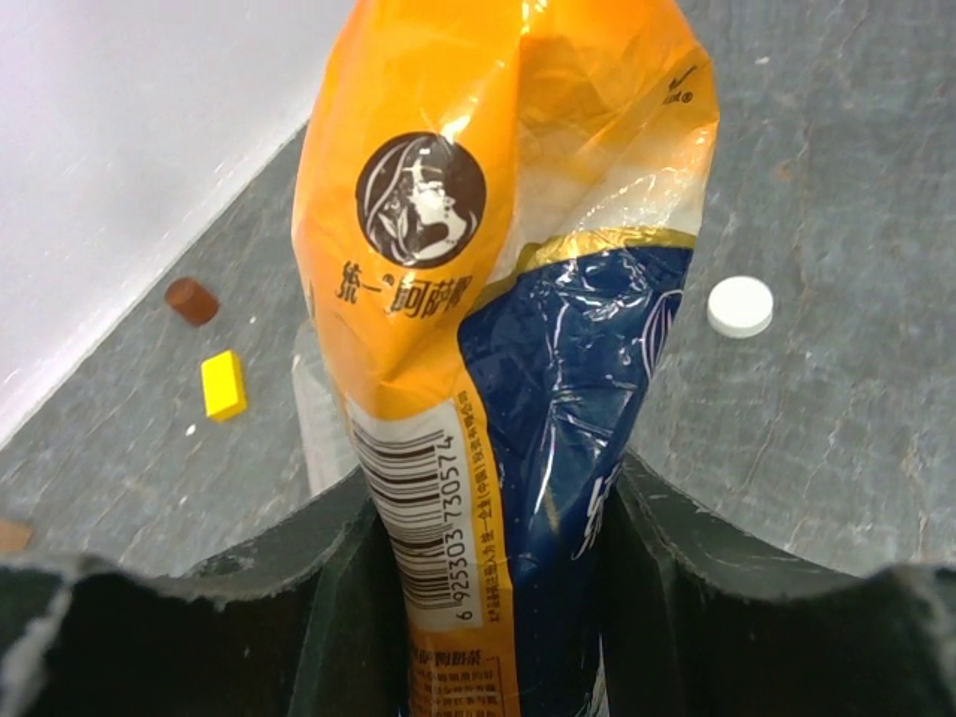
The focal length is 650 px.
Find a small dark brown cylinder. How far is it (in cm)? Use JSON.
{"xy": [190, 299], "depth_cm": 51.0}
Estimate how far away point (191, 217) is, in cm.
59.7
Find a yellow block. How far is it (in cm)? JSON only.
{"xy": [221, 366], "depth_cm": 48.3}
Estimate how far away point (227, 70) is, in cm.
58.2
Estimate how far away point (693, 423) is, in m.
0.386
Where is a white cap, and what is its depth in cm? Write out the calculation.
Location: (740, 299)
Endpoints: (707, 307), (773, 307)
Size in pixels = 773 - 707 = 66 px
True size ≈ 4.0 cm
Depth = focal length × true size / size in pixels = 650 × 4.0 / 66 = 39.4 cm
